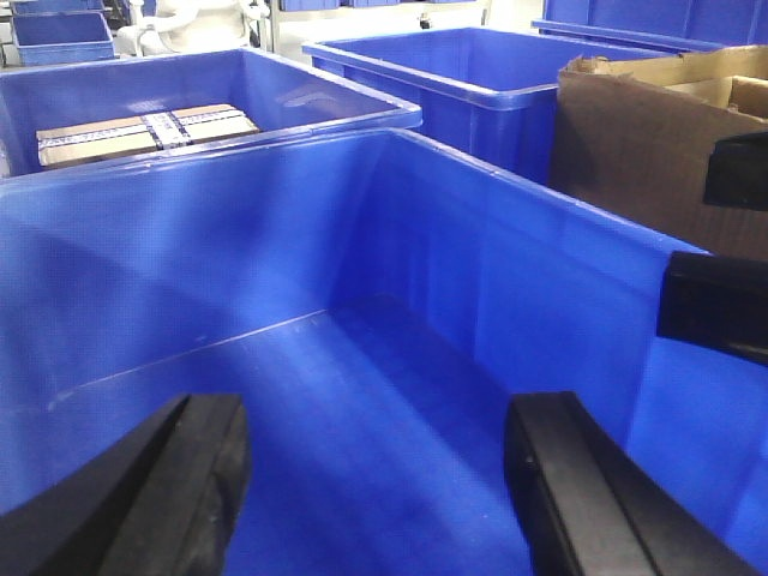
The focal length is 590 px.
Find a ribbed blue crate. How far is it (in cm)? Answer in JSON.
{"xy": [508, 113], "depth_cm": 59.5}
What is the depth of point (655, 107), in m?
0.49
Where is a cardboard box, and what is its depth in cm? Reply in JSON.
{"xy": [121, 137], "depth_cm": 74.9}
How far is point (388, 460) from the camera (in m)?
0.39
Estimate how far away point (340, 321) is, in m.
0.52
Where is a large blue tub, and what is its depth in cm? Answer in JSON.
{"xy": [375, 285], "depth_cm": 55.5}
